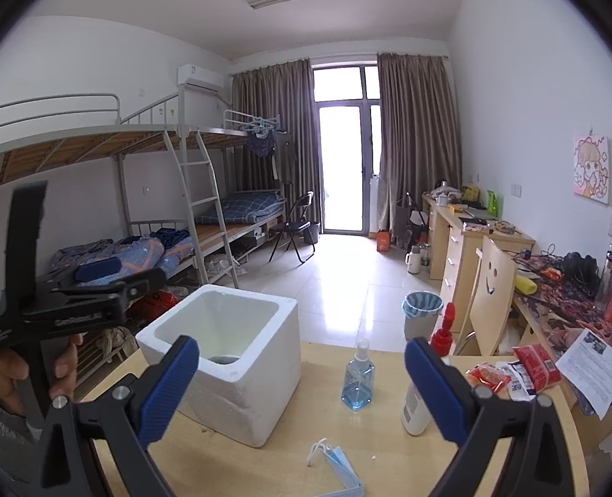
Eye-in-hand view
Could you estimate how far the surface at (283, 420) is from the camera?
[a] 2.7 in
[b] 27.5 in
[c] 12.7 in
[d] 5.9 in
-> c
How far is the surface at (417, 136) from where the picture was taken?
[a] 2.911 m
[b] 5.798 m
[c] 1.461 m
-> a
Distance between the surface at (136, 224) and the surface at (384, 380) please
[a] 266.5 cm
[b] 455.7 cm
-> a
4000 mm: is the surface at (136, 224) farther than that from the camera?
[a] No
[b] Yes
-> a
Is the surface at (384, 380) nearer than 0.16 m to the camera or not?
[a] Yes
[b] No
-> b
